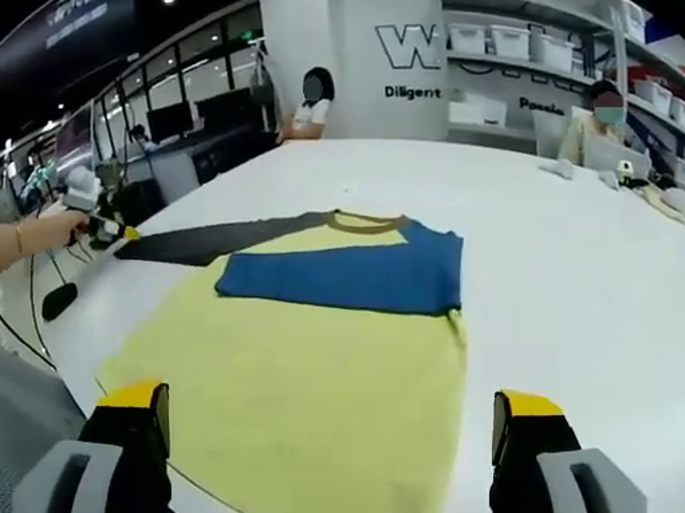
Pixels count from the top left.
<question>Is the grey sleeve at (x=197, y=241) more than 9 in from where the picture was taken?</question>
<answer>yes</answer>
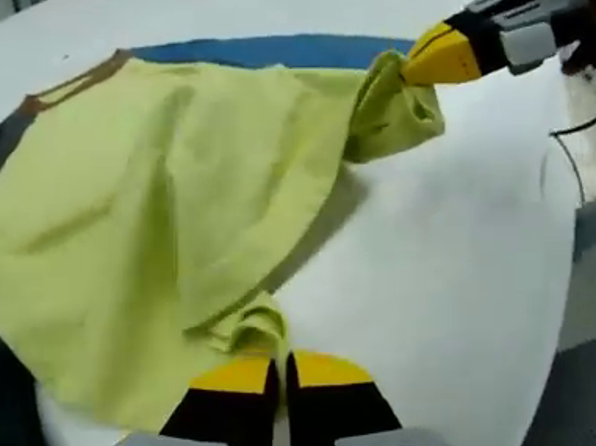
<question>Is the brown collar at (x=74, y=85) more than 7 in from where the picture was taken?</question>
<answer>yes</answer>
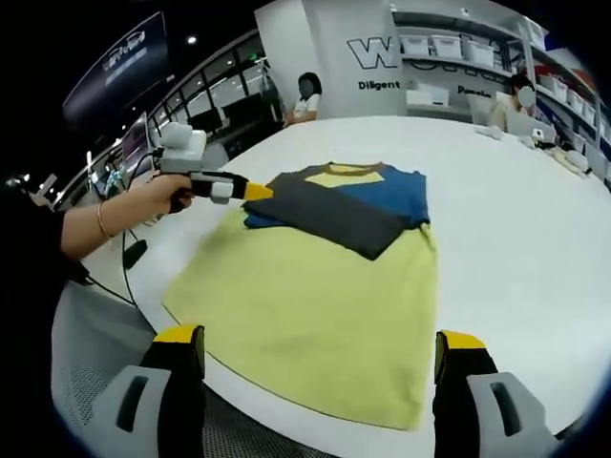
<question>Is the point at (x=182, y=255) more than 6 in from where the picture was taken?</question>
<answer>yes</answer>
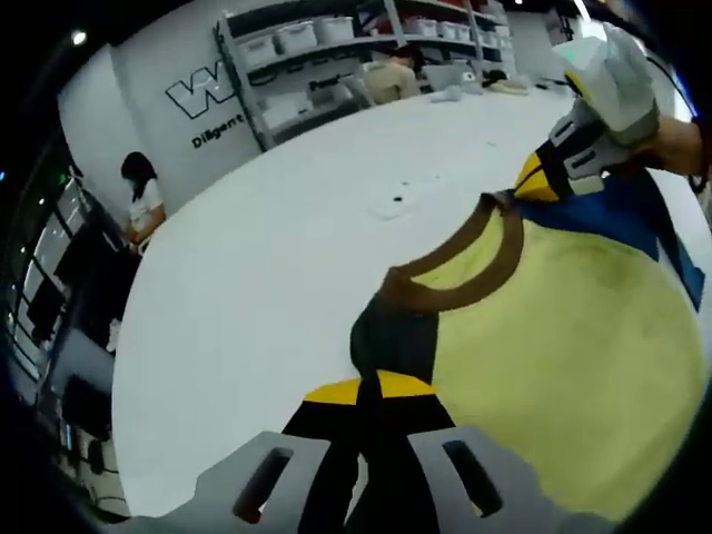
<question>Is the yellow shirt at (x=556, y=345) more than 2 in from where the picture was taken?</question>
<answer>yes</answer>
